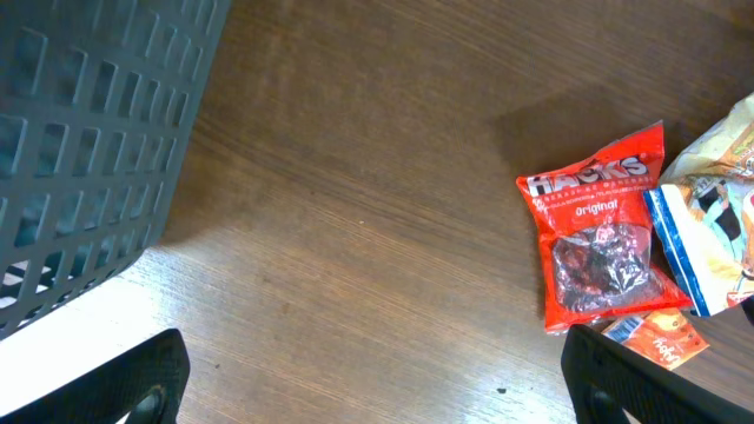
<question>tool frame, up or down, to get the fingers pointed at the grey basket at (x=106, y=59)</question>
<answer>Move the gripper up.</answer>
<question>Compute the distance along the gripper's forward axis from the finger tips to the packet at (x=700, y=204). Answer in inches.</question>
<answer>7.4 in or so.</answer>
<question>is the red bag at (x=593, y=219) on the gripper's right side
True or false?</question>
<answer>true</answer>
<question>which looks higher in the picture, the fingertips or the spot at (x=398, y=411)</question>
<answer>In the picture, the fingertips appear higher than the spot at (x=398, y=411).</answer>
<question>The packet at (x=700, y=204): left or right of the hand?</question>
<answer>Pretty sure it's right.</answer>
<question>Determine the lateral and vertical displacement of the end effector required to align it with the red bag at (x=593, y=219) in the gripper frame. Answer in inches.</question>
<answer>It's 6.7 in to the right and 2.6 in down.</answer>
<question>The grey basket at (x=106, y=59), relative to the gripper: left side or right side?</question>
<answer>From what I can see, left.</answer>
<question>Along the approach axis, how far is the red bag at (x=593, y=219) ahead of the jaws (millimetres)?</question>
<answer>198 mm along the approach axis.</answer>
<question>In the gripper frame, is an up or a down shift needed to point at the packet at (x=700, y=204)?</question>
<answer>For pointing at the packet at (x=700, y=204), the required vertical shift in gripper coordinates is down.</answer>
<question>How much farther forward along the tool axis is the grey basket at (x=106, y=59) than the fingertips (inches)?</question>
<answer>Close to 5.5 in.</answer>
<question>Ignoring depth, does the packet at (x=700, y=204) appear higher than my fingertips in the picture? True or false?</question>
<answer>True.</answer>
